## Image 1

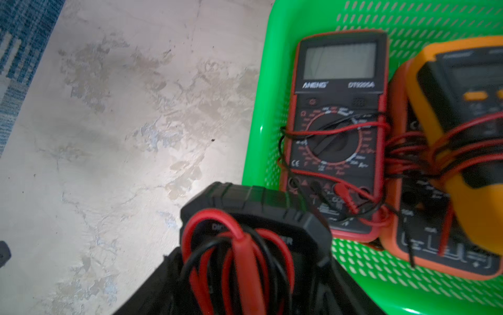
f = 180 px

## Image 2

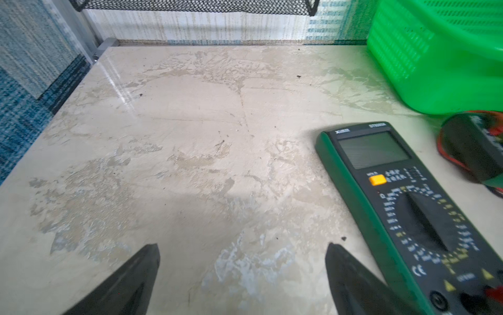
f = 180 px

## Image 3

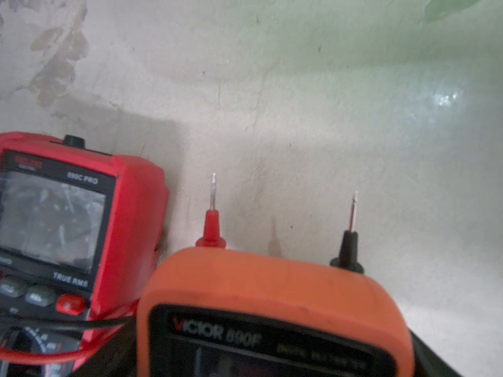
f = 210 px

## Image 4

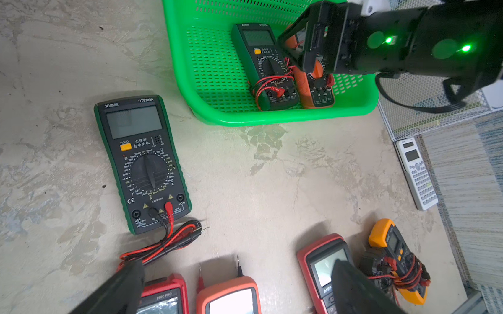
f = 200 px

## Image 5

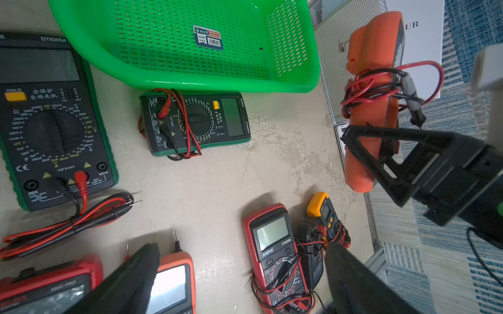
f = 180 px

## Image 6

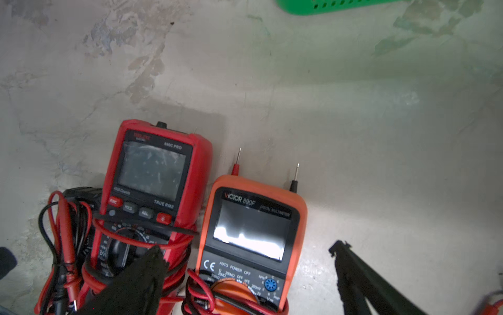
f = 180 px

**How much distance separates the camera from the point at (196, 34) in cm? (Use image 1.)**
28.1

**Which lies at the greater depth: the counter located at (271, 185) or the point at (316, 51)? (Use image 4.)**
counter located at (271, 185)

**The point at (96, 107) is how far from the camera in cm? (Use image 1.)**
28.7

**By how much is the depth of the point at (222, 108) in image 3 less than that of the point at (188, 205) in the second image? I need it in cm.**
2.4

